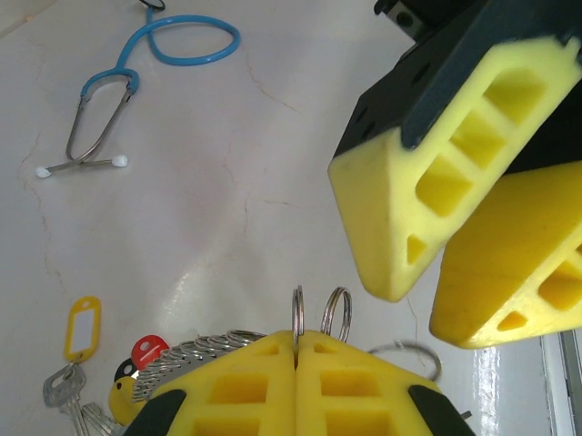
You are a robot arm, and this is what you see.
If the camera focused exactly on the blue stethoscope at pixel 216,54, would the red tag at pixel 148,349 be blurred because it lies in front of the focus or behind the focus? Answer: In front of the focus.
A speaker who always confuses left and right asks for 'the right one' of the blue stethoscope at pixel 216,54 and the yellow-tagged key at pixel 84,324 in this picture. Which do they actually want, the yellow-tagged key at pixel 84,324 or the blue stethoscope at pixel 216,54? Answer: The yellow-tagged key.
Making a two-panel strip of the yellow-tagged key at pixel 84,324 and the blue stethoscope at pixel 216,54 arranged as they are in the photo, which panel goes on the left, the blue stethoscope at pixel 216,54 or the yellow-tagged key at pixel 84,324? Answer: The yellow-tagged key.
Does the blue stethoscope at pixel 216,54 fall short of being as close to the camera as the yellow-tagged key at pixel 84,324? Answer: Yes.
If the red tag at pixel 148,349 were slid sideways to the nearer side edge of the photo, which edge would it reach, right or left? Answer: Left.
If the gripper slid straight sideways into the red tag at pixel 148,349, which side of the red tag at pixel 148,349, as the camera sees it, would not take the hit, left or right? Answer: Left.
